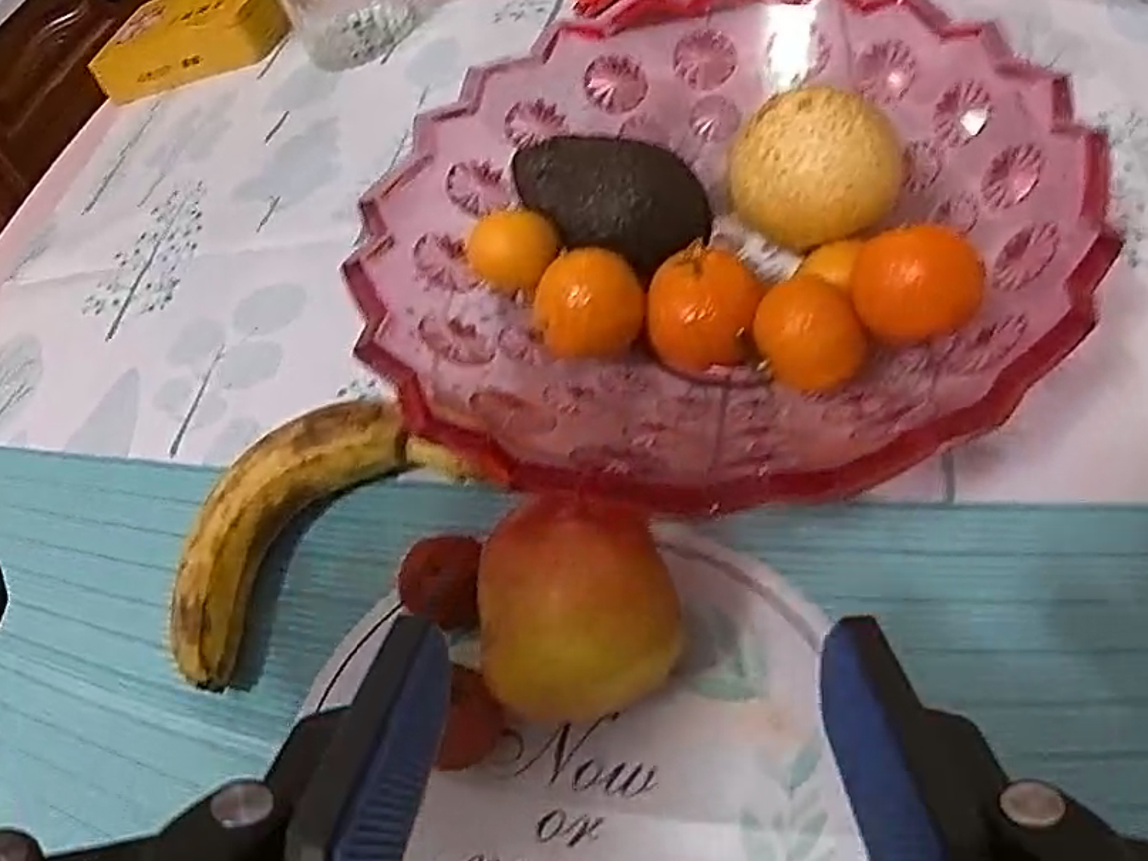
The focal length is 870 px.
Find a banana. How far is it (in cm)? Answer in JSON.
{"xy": [326, 451], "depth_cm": 31.3}
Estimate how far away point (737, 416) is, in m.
0.30
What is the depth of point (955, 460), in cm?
28.3
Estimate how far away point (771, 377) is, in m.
0.31
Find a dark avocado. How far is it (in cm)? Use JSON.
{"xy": [633, 201], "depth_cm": 31.5}
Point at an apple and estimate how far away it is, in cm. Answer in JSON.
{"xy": [578, 599], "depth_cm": 22.3}
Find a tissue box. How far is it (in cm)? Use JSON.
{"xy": [222, 22], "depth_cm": 56.0}
